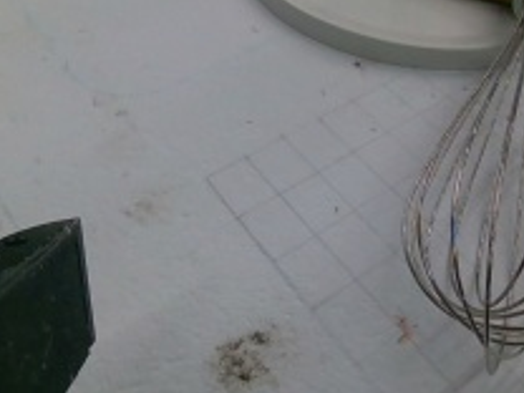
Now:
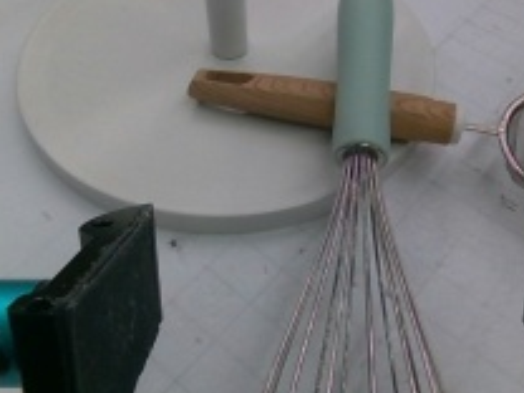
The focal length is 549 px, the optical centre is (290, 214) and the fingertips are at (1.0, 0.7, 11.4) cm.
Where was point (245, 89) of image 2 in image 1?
out of view
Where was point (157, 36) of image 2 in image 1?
out of view
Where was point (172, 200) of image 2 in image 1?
[363, 28]
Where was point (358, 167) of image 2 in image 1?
out of view
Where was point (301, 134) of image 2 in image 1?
[479, 4]
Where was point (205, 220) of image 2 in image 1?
[388, 46]
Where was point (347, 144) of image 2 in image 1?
out of view
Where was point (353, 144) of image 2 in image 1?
out of view
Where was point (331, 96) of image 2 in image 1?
out of view
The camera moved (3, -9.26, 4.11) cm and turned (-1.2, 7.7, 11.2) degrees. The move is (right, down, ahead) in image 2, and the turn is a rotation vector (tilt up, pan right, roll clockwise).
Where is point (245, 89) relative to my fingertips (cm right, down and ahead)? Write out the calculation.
In image 1: out of view, so can't triangulate
Depth ~ 24.4 cm
Right of the camera = (x - centre x) * depth / focal length = (245 - 290) * 24.4 / 549 = -2.0 cm
Down from the camera = (y - centre y) * depth / focal length = (89 - 214) * 24.4 / 549 = -5.6 cm
Offset = (right, down, depth) - fingertips = (-2.0, -5.6, 24.4) - (1.0, 0.7, 11.4) = (-3.0, -6.3, 13.0) cm
Is that point where the fingertips would close? no
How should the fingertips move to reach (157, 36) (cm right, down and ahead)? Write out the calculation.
In image 1: out of view, so can't triangulate
Depth ~ 28.4 cm
Right of the camera = (x - centre x) * depth / focal length = (157 - 290) * 28.4 / 549 = -6.9 cm
Down from the camera = (y - centre y) * depth / focal length = (36 - 214) * 28.4 / 549 = -9.2 cm
Offset = (right, down, depth) - fingertips = (-6.9, -9.2, 28.4) - (1.0, 0.7, 11.4) = (-7.9, -9.9, 17.0) cm
Is that point where the fingertips would close? no
